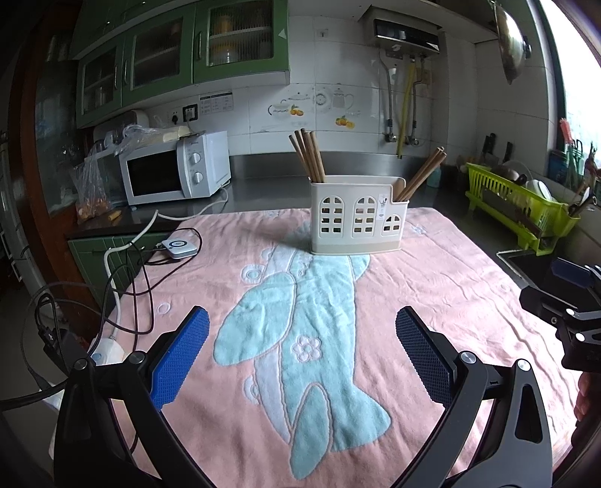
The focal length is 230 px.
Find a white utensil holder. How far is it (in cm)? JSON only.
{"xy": [355, 217], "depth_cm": 42.0}
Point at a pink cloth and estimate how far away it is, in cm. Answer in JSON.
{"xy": [439, 273], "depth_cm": 38.7}
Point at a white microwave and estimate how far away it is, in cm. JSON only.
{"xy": [191, 166], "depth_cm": 75.9}
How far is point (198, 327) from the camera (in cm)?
9.7
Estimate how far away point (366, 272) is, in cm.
40.1
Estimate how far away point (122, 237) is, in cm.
69.4
